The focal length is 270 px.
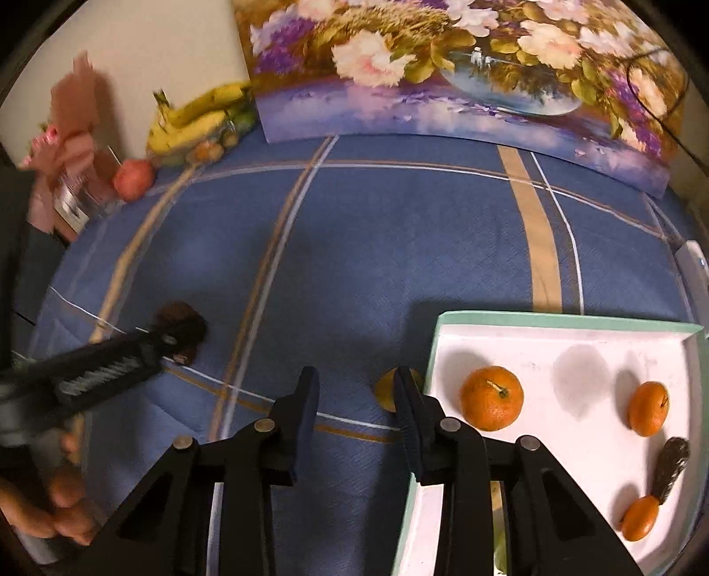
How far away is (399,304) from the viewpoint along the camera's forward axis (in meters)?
0.173

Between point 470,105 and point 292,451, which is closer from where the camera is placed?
point 292,451

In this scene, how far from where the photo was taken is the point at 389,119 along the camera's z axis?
10.03 inches

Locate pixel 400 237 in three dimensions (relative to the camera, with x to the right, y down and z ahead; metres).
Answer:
(0.035, -0.049, 0.195)

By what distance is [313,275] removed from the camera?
194 mm

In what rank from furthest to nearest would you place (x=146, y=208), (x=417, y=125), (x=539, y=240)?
(x=146, y=208) > (x=417, y=125) > (x=539, y=240)

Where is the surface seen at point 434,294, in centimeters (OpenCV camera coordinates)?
(5.3, -0.6, 17.2)

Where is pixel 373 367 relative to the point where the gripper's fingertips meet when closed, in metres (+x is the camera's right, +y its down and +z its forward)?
(0.011, 0.001, 0.030)

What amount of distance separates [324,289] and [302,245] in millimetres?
45

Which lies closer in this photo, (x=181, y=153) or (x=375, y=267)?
(x=375, y=267)

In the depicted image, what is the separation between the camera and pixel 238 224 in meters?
0.235

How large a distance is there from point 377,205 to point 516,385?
6.67 inches

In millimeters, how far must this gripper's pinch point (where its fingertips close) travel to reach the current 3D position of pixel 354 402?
31

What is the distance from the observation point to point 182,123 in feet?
0.948

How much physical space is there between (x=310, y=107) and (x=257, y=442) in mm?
335

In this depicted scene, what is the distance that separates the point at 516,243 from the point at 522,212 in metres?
0.037

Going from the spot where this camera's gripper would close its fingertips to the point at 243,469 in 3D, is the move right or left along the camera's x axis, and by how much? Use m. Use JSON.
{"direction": "left", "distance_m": 0.028}

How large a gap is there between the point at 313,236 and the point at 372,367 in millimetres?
113

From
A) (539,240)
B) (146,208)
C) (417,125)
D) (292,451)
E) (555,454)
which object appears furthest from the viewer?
(146,208)

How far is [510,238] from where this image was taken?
0.177 meters

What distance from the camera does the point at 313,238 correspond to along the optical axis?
0.685ft

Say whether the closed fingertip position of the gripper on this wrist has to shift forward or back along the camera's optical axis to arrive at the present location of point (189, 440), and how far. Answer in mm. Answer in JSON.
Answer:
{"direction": "back", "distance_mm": 68}

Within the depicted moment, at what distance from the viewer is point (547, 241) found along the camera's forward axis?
16.9cm

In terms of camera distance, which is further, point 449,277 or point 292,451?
point 449,277

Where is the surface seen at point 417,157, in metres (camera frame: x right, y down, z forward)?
(0.064, -0.146, 0.239)

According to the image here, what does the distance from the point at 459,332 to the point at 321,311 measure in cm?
9.0

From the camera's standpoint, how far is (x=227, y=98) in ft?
0.834
